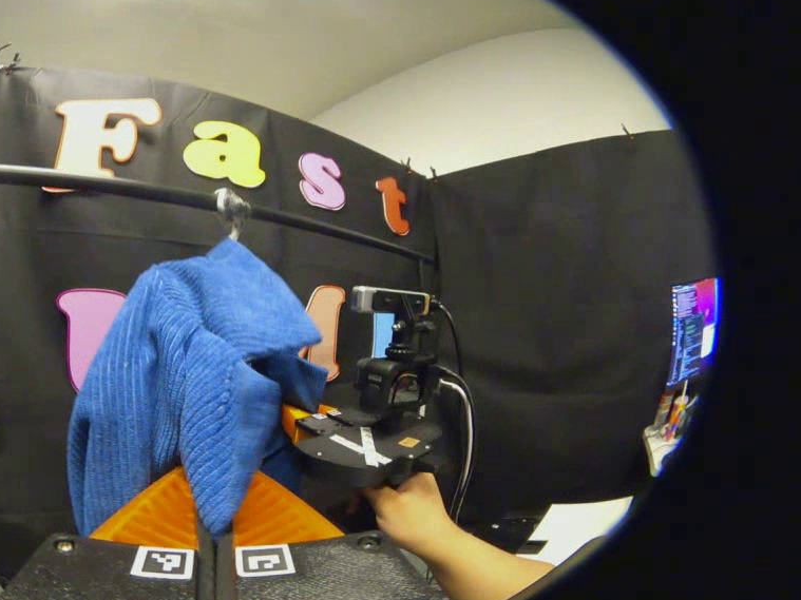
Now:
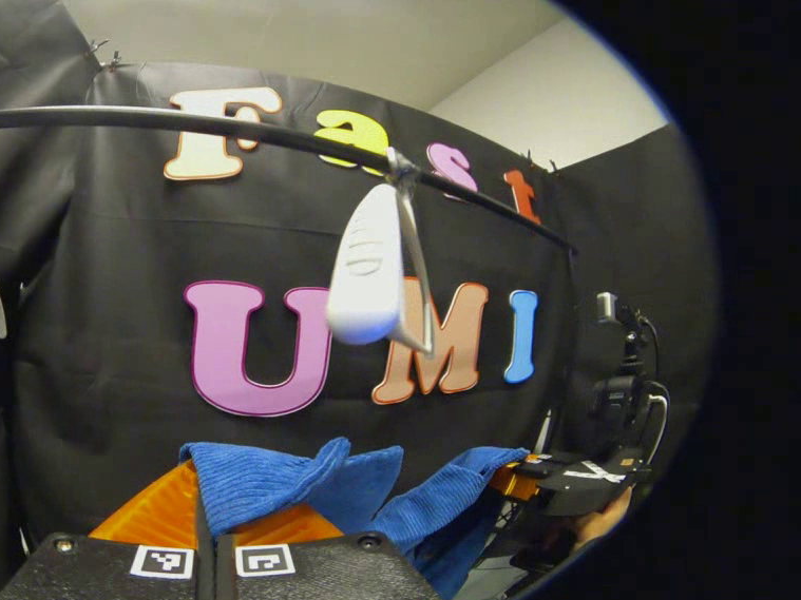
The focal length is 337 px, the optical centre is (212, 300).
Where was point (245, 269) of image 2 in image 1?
[113, 277]
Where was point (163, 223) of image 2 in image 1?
[37, 233]
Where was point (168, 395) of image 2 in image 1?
[48, 397]
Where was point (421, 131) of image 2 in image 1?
[297, 141]
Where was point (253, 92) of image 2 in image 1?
[136, 103]
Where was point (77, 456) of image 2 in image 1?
out of view
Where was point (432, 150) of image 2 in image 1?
[304, 160]
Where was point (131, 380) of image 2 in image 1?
[13, 384]
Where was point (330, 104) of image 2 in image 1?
[211, 115]
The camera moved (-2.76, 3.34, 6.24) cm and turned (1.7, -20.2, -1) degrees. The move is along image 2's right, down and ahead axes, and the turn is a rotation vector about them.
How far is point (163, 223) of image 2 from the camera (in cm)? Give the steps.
Match in image 1: (37, 233)
Lens distortion: too large to triangulate
Depth by eye ~ 63.0 cm
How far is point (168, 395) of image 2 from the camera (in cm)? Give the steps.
Match in image 1: (48, 397)
Lens distortion: too large to triangulate
Depth by eye ~ 57.6 cm
